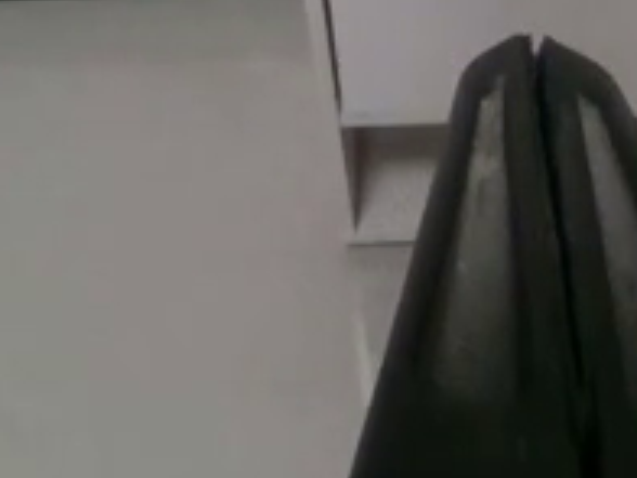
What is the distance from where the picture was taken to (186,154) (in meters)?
0.747

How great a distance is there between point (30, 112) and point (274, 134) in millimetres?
175

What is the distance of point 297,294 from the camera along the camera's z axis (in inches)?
27.21

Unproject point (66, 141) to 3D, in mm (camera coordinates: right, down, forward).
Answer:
(-173, -70, 761)

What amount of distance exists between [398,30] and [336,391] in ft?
0.776

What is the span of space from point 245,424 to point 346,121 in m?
0.193

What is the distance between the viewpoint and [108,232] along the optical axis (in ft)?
2.380

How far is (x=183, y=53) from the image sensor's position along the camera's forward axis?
78.5 cm

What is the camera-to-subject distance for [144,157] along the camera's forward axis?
29.53 inches

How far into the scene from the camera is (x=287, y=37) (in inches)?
30.81

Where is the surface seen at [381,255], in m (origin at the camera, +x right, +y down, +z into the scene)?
(0.042, 0.009, 0.702)

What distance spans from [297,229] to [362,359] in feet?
0.340

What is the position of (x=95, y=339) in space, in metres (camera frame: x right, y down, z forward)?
(-0.135, 0.060, 0.689)

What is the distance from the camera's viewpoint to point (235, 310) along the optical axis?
69.0cm

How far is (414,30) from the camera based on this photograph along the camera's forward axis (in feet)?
1.732

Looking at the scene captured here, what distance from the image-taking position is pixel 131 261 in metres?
0.713
